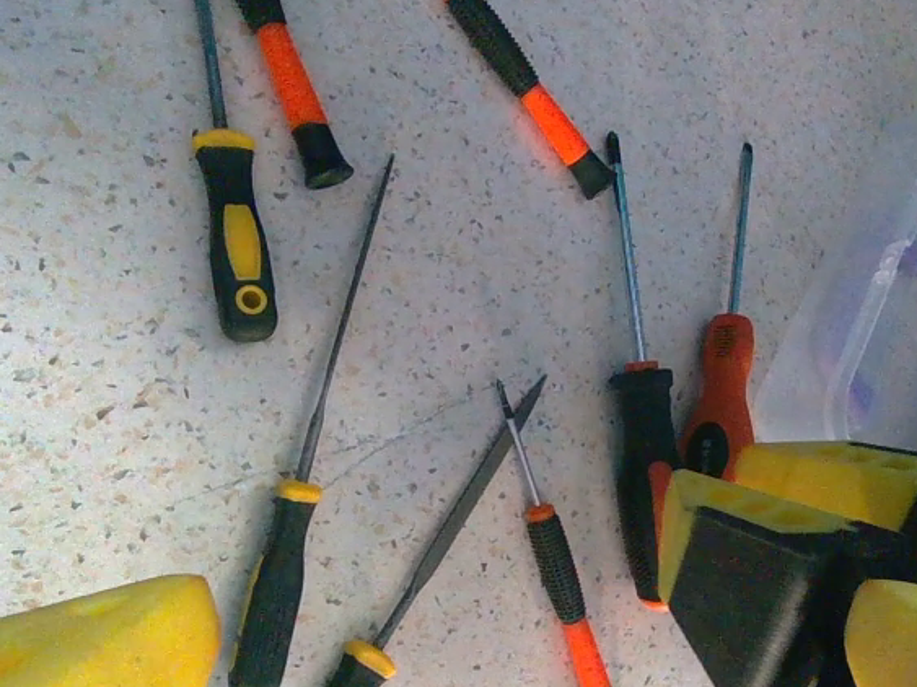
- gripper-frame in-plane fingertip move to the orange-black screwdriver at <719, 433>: right 8 cm, down 7 cm
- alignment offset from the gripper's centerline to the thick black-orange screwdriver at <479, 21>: left 2 cm, up 8 cm
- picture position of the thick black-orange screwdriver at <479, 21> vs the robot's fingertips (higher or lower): higher
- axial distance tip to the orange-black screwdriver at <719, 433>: 16 cm
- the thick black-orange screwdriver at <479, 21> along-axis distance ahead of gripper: 20 cm
